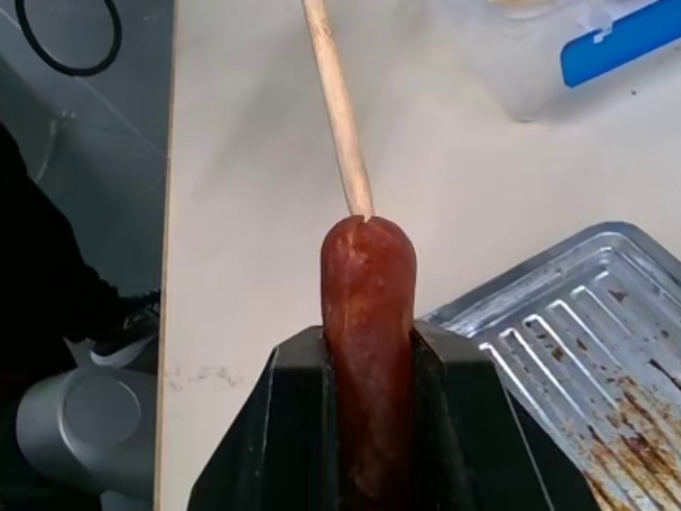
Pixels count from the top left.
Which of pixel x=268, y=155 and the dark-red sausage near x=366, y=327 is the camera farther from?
Farther: pixel x=268, y=155
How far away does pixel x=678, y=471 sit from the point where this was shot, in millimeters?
Maybe 205 mm.
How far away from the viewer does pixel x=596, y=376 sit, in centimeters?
23.6 cm, roughly.
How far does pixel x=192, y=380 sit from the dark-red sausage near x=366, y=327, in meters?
Somewhere around 0.210 m.
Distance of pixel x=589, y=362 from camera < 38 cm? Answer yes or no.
Yes.
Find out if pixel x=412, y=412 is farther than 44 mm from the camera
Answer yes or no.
Yes.
